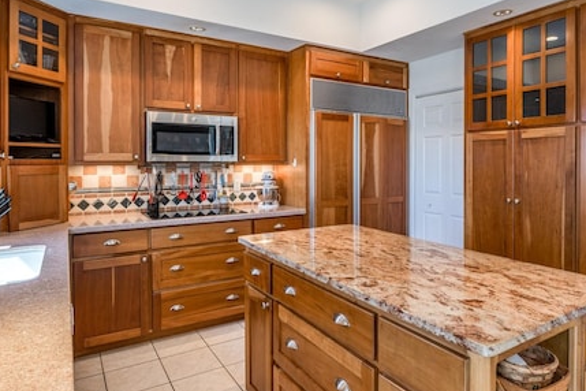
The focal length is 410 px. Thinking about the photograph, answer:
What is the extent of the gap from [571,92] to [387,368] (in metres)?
2.41

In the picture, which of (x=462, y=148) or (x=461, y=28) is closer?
(x=461, y=28)

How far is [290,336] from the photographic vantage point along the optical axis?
74.0 inches

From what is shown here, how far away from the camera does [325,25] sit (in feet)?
12.2

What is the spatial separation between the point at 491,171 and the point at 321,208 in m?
1.54

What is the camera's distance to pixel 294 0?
3.55m

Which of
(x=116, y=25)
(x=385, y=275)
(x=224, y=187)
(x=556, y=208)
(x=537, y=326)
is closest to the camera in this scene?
(x=537, y=326)

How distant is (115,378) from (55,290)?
153cm

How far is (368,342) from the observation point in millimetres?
1367

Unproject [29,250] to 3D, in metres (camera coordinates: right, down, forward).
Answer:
(-1.36, 0.28, 2.25)

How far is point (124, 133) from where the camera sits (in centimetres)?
340

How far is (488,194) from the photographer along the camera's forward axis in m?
3.20

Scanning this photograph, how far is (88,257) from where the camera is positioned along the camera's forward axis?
3021 millimetres

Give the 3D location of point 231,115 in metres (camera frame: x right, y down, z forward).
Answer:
(-0.56, -0.75, 3.80)

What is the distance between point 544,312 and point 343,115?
9.91 feet

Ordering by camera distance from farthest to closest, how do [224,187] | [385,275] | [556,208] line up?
[224,187] > [556,208] > [385,275]

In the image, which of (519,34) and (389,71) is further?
(389,71)

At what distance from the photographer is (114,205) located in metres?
3.66

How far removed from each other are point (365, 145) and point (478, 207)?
1294mm

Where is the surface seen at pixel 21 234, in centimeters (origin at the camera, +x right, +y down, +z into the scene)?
(-171, 24, 275)

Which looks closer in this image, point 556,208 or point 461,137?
point 556,208

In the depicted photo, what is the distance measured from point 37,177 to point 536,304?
3.13 metres

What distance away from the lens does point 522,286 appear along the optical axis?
1382mm
